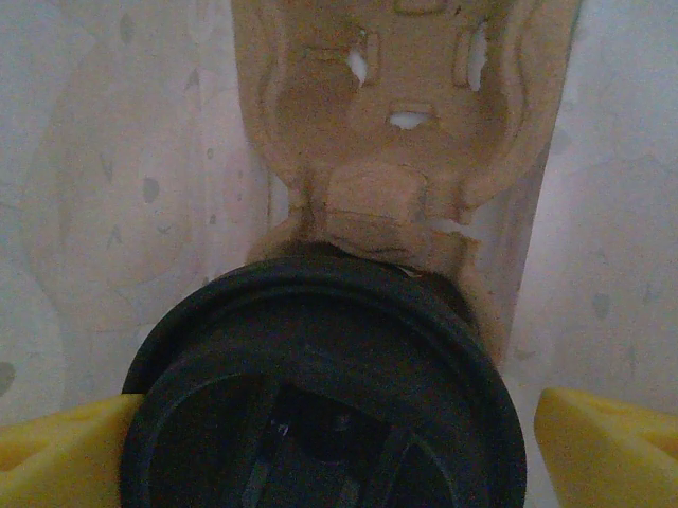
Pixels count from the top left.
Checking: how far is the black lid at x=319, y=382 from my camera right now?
0.068 metres
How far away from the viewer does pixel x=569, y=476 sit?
0.082 metres
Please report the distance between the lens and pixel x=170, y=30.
0.150 metres
